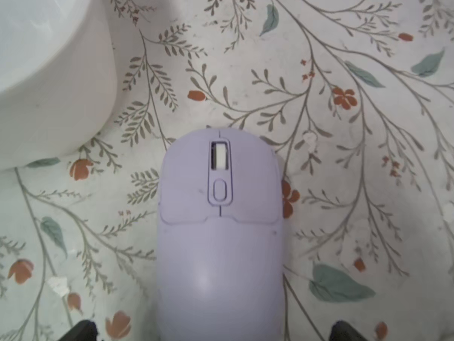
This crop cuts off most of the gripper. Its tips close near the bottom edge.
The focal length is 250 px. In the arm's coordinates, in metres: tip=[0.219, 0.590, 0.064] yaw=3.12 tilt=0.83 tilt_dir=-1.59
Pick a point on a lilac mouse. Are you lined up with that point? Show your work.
Lilac mouse: pixel (221, 274)
Where the gripper would land if it went straight down: (215, 337)
Error right in the image ≈ 0.002 m
Error up in the image ≈ 0.022 m
Image right, in the arm's axes = (cos(yaw), sin(yaw)) = (cos(3.12), sin(3.12)) = (-1.000, 0.022)
Image up, in the arm's axes = (-sin(yaw), cos(yaw)) = (-0.022, -1.000)
Move = error right * image right + error up * image up = 0.002 * (-1.000, 0.022) + 0.022 * (-0.022, -1.000) = (-0.002, -0.022) m
Target = tip + move = (0.219, 0.590) + (-0.002, -0.022) = (0.217, 0.568) m
Length of the move = sqrt((-0.002)^2 + (-0.022)^2) = 0.022 m
Lined up (within 0.02 m)? 0.022 >= 0.02, so no
